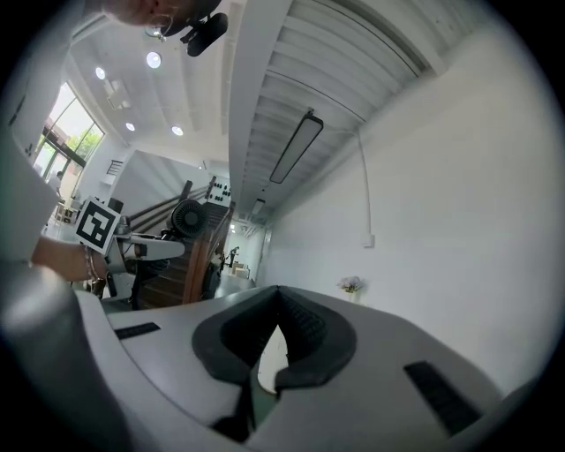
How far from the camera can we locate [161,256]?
170 mm

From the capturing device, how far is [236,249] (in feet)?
19.324

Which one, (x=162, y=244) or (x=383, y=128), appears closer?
(x=162, y=244)

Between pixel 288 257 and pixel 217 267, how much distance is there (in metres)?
1.671

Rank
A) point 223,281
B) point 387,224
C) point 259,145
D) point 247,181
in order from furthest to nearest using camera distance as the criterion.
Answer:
point 223,281 > point 247,181 > point 259,145 > point 387,224

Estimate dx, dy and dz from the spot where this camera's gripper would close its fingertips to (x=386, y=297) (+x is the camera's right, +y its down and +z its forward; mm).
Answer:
(645, 399, 516)

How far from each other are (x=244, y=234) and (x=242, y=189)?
10.936ft

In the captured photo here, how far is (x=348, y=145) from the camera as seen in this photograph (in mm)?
1365

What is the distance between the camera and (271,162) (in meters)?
2.184

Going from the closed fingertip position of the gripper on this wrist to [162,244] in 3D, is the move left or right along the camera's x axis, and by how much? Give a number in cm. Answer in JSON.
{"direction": "left", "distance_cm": 18.3}

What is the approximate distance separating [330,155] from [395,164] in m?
1.131

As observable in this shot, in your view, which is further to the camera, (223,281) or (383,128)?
(223,281)

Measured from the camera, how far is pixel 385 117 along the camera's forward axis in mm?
840

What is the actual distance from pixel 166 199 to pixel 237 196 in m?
1.854

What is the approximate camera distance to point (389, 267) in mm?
667

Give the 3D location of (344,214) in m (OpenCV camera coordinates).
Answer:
(0.620, -0.073, 1.222)

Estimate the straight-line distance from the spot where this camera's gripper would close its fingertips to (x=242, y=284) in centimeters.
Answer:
536.6

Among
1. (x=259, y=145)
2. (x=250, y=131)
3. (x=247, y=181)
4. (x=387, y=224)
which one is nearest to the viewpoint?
(x=387, y=224)

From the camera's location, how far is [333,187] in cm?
152.6

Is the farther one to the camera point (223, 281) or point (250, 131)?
point (223, 281)

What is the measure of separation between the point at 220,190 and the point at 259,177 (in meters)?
4.684

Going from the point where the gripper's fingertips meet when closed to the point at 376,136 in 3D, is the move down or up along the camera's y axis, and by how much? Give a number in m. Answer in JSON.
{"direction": "up", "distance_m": 0.847}

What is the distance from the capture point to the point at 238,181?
109.27 inches

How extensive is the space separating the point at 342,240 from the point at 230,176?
227.9 centimetres

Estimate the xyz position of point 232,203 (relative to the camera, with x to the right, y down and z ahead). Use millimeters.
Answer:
(-1423, -561, 3794)

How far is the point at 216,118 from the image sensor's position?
2.695 metres

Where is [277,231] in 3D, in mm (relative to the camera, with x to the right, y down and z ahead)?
(-87, 250, 3585)
